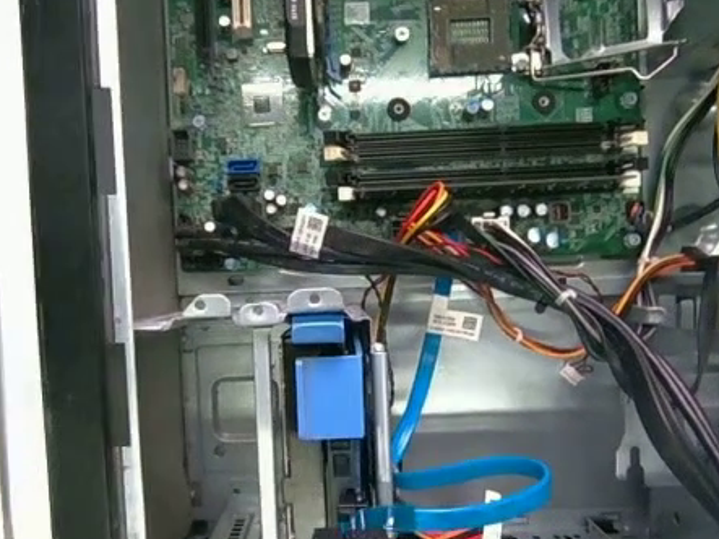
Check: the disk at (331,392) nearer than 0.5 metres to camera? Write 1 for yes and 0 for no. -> 1
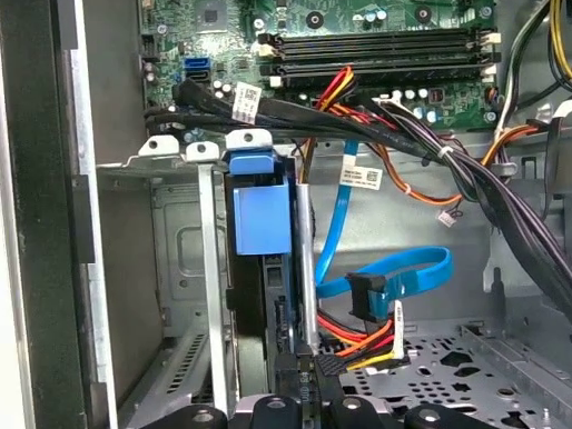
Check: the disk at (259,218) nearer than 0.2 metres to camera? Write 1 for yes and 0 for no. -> 1
